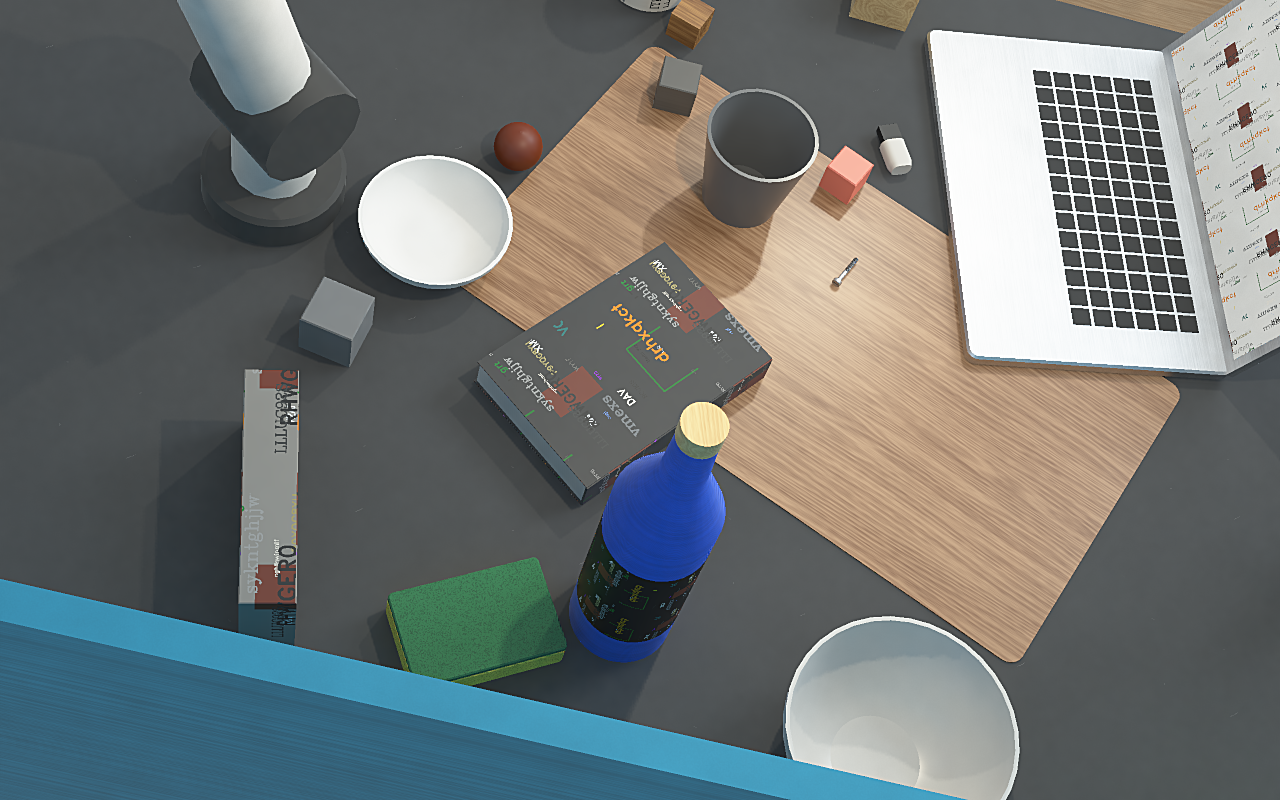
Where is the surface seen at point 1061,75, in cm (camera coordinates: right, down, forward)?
(37.6, -29.0, 170.3)

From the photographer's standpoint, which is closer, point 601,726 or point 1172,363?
point 601,726

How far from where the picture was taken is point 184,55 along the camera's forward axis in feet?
5.125

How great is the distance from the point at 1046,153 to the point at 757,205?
291mm

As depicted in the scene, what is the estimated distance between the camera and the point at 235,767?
1.023m

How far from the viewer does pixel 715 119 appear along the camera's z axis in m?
1.531

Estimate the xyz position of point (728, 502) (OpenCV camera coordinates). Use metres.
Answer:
(0.068, 0.078, 1.456)

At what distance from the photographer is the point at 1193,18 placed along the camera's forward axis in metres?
2.739

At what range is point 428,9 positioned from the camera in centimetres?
163.0

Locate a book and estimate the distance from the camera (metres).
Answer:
[620, 370], 1.457 metres

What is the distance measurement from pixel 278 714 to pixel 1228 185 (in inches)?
40.52

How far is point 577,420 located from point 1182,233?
57.9 centimetres

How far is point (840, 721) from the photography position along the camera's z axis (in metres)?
1.381

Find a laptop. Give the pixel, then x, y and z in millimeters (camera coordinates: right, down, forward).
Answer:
[1115,197], at (411, -175, 1648)

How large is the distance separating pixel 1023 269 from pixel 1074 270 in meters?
0.045

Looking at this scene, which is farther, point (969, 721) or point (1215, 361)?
point (1215, 361)

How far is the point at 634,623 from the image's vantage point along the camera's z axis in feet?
4.306

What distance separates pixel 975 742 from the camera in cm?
136.4

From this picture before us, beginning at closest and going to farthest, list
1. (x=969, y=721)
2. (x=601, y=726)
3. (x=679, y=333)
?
(x=601, y=726) < (x=969, y=721) < (x=679, y=333)
